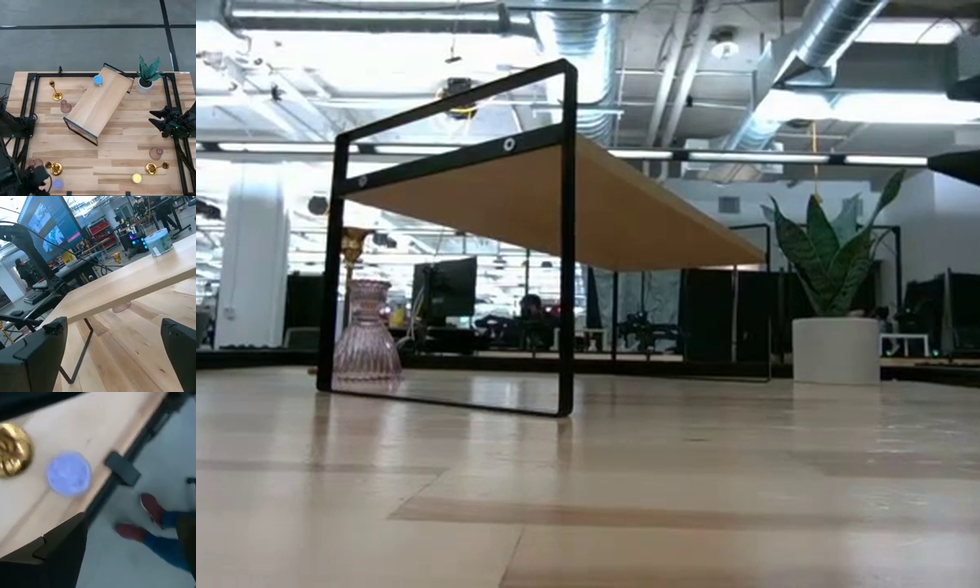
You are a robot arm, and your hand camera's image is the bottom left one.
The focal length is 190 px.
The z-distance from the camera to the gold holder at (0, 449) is twenty-two centimetres.
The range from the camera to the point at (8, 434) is twenty-two centimetres.
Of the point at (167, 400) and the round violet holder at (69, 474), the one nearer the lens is the round violet holder at (69, 474).
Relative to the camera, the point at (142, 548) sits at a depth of one hundred twenty-two centimetres.
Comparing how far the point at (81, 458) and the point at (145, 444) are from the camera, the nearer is the point at (81, 458).
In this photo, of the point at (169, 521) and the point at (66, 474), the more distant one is the point at (169, 521).
